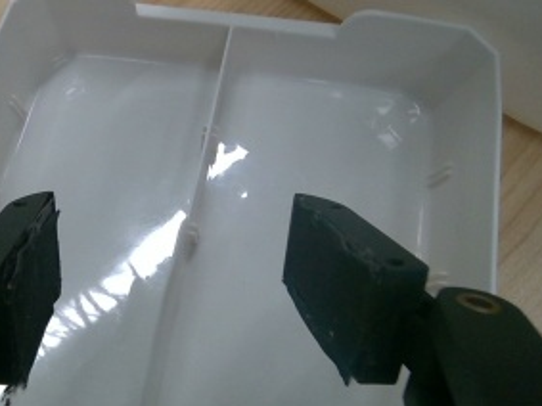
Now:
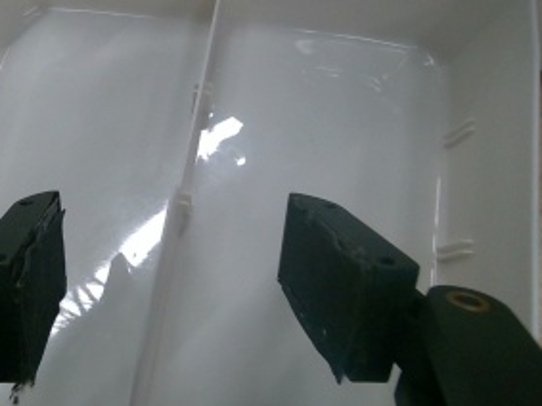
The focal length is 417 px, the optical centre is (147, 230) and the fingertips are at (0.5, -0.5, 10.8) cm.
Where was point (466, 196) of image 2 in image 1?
[443, 232]
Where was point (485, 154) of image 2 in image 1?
[459, 196]
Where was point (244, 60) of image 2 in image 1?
[249, 102]
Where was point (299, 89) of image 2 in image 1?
[299, 129]
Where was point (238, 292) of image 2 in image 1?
[242, 306]
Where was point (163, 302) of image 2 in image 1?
[171, 314]
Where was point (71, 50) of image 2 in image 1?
[95, 92]
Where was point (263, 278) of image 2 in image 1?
[268, 291]
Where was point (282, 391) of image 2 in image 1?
[288, 398]
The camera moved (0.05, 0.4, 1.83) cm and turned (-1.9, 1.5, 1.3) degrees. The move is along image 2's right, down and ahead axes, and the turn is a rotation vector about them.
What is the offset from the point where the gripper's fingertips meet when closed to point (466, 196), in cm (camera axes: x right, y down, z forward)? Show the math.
Match in image 1: (443, 232)
Lens distortion: small
With the camera's turn undone = (443, 232) rotated by (1.9, -1.5, -1.3) degrees = (427, 212)
Disparity in x = 427 - 466 = -39 px
Pixels from centre = 427 - 147 = 280 px
Depth = (focal length × move right - pixels from centre × move ahead) / disparity = (417 × 0.05 - 280 × 1.83) / (-39) = (20.85 - 512.4) / (-39) = -491.55 / (-39) = 12.6 cm
Right of the camera = (x - centre x) × depth / focal length = (466 - 147) × 12.6 / 417 = 9.6 cm
Down from the camera = (y - centre y) × depth / focal length = (196 - 230) × 12.6 / 417 = -1.0 cm
Offset = (right, down, depth) - fingertips = (9.6, -1.0, 12.6) - (0.5, -0.5, 10.8) = (9.1, -0.5, 1.8) cm
Between the fingers? no
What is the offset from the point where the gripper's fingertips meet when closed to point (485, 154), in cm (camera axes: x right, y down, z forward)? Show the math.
Match in image 1: (459, 196)
Lens distortion: small
With the camera's turn undone = (459, 196) rotated by (1.9, -1.5, -1.3) degrees = (442, 176)
Disparity in x = 442 - 485 = -43 px
Pixels from centre = 442 - 147 = 295 px
Depth = (focal length × move right - pixels from centre × move ahead) / disparity = (417 × 0.05 - 295 × 1.83) / (-43) = (20.85 - 539.85) / (-43) = -519 / (-43) = 12.1 cm
Right of the camera = (x - centre x) × depth / focal length = (485 - 147) × 12.1 / 417 = 9.8 cm
Down from the camera = (y - centre y) × depth / focal length = (154 - 230) × 12.1 / 417 = -2.2 cm
Offset = (right, down, depth) - fingertips = (9.8, -2.2, 12.1) - (0.5, -0.5, 10.8) = (9.3, -1.7, 1.3) cm
Between the fingers? no
